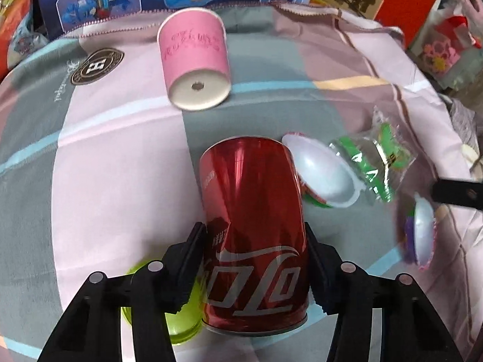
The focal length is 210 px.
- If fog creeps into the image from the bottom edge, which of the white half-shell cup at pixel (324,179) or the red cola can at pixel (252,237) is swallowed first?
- the red cola can
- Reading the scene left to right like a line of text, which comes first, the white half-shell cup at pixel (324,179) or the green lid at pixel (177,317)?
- the green lid
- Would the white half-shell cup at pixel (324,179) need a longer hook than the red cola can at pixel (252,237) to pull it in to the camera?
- yes
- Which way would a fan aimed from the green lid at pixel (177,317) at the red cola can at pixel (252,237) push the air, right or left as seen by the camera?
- right
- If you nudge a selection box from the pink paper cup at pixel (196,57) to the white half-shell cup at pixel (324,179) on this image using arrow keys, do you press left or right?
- right
